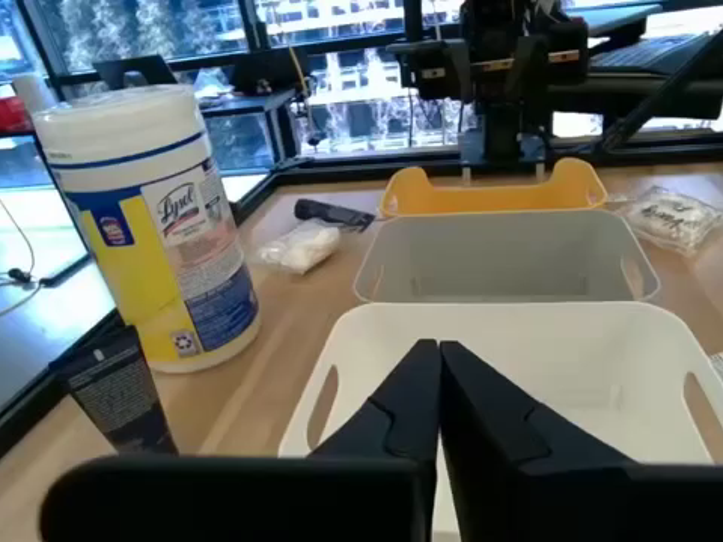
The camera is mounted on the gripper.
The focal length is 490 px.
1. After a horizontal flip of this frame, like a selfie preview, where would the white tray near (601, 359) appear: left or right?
left
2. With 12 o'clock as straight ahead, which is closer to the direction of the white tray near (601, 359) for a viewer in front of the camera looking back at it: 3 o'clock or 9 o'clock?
9 o'clock
